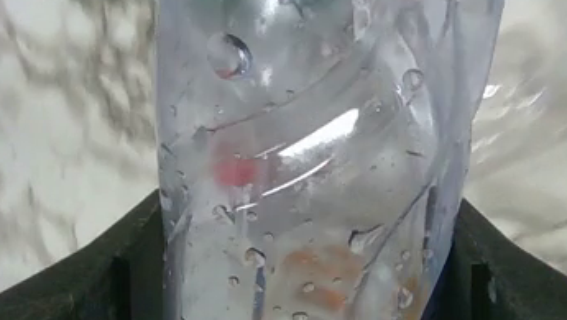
For the spot at pixel (299, 255) and the spot at pixel (564, 196), which is farther from the camera?
(A) the spot at pixel (564, 196)
(B) the spot at pixel (299, 255)

(A) the spot at pixel (564, 196)

Depth of the spot at pixel (237, 23) from the viewer?
(A) 92 mm
(B) 177 mm

(A) 92 mm

Depth ordering question: the spot at pixel (255, 186) in front of the spot at pixel (127, 50) relative to the camera?
(A) No
(B) Yes

(B) Yes

Along the viewing direction, how far away is the spot at pixel (419, 319)?
(A) 110 mm
(B) 30 mm
(C) 57 mm

(A) 110 mm

